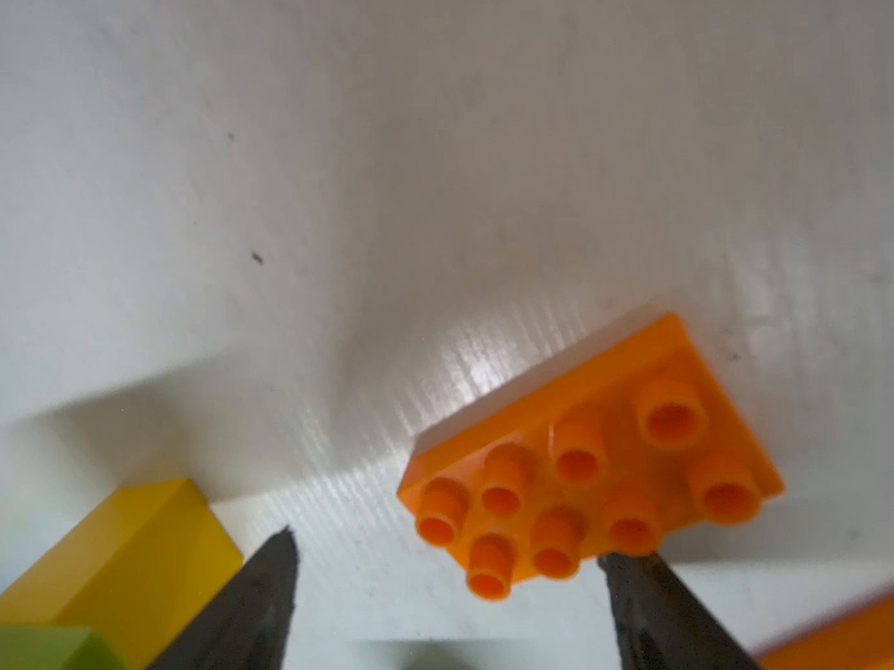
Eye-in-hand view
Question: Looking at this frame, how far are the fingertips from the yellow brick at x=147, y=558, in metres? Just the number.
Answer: 0.074

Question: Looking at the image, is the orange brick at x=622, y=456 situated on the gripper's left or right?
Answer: right

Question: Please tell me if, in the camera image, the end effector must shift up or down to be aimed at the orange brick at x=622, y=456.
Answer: up

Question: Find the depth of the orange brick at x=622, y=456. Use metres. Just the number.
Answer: 0.076

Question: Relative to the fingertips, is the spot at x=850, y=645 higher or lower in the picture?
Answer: lower

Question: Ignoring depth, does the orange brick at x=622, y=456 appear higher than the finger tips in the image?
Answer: yes

